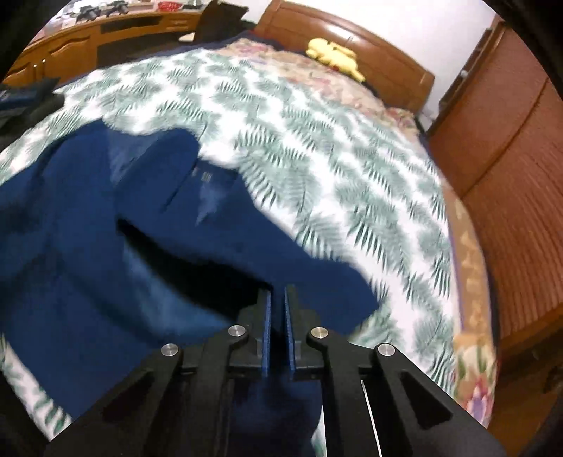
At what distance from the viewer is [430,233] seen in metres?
0.379

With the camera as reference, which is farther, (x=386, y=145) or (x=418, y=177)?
(x=386, y=145)

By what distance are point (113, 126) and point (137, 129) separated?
0.182ft

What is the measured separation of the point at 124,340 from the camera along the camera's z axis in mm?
112

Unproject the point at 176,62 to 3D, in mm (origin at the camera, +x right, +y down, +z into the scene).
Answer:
(-367, -631, 551)

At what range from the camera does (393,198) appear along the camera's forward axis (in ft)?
1.362

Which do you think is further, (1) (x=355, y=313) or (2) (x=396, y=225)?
(2) (x=396, y=225)

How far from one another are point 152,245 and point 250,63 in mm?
1008

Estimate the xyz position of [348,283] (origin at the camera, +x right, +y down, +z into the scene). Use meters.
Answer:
(0.073, 0.050, 0.204)

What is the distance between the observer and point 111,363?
0.310 feet

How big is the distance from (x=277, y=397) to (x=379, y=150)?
2.037ft

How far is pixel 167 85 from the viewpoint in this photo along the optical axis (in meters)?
0.421

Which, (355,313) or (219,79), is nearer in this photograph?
(355,313)

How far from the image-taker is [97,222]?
15.0cm

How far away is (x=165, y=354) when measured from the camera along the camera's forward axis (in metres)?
0.058

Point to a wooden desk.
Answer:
(99, 39)

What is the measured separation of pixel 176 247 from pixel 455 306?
44.9 centimetres

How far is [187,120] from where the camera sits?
35.6cm
